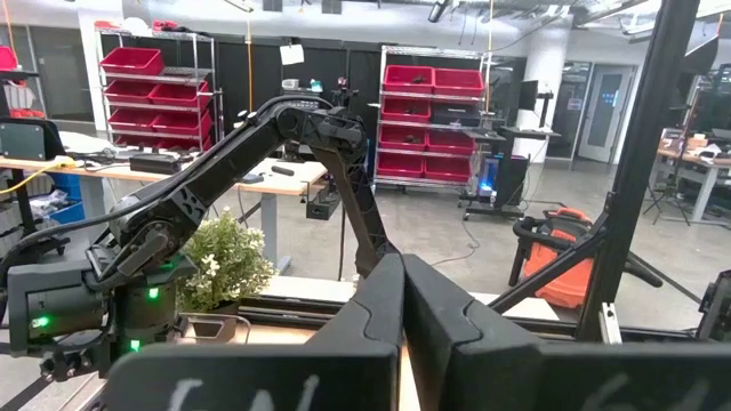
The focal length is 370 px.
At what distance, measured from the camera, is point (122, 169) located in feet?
6.613

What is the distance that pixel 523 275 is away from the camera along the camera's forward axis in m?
2.526

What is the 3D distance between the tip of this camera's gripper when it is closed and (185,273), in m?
0.361

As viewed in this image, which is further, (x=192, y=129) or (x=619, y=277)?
(x=192, y=129)

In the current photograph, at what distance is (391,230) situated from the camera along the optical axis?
11.740 feet

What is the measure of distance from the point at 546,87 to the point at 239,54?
364.5 centimetres

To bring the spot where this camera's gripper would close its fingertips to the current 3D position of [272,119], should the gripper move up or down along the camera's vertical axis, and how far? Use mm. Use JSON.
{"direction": "up", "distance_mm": 123}

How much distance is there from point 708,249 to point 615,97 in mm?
2308

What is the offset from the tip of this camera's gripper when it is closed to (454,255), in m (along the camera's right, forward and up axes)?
(0.711, 3.012, -0.371)

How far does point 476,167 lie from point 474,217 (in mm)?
577

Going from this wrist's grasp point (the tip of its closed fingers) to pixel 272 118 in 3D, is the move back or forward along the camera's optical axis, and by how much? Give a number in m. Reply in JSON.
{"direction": "forward", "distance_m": 0.318}

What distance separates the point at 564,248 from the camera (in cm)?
218.7

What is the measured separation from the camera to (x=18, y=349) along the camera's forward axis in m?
0.313

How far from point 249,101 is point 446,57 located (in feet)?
8.365

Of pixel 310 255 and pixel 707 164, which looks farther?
pixel 707 164

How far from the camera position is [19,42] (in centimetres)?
464.4

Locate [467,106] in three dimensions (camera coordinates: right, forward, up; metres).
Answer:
(1.172, 4.362, 1.207)

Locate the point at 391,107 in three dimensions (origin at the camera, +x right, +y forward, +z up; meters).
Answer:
(0.275, 4.486, 1.225)

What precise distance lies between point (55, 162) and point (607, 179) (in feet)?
19.344

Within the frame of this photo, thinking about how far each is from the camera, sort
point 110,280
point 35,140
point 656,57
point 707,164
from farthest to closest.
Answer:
point 707,164
point 35,140
point 656,57
point 110,280

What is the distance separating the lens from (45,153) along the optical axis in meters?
2.058

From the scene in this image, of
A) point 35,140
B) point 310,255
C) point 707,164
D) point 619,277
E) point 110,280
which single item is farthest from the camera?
point 707,164

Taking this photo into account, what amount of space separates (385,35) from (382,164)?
5.520ft

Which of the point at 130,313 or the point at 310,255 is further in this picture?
the point at 310,255

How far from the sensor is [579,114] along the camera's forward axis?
494.7cm

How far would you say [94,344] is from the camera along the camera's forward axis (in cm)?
36.1

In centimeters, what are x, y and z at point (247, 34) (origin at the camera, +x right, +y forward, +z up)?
(-153.6, 465.6, 220.6)
